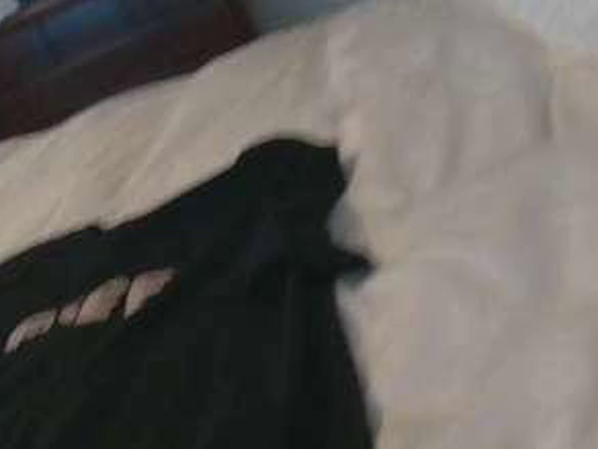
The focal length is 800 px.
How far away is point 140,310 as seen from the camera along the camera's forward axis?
0.621 m

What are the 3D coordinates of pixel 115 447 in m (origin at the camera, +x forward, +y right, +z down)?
(0.456, -0.106, 0.129)

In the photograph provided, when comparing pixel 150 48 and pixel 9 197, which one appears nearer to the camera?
pixel 9 197

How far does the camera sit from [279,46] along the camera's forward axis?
1.555 meters

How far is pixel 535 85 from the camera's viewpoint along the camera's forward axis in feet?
2.550

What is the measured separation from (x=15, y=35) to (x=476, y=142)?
2884 mm

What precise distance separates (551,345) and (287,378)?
147 millimetres

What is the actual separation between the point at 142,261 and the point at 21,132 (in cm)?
282.0

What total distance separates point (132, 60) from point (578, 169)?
9.498ft

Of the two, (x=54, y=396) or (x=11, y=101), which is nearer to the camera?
(x=54, y=396)

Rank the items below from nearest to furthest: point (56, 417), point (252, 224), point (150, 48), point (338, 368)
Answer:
point (338, 368)
point (56, 417)
point (252, 224)
point (150, 48)

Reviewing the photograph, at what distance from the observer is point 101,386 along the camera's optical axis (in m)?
0.525

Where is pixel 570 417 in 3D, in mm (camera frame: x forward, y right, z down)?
(341, 118, 83)

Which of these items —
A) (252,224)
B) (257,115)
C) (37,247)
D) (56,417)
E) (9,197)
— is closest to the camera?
(56,417)

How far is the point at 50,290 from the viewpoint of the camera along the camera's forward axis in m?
0.746

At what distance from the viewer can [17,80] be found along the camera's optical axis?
3262 mm

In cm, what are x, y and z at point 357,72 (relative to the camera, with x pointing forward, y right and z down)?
(101.1, 7.2, -18.5)

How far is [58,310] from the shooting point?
2.292 feet

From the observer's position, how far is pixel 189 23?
319.0cm

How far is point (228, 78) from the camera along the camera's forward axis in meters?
1.420

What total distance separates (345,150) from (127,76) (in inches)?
102.42

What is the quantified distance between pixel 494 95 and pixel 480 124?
7.1 cm

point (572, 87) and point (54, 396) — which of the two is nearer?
point (54, 396)
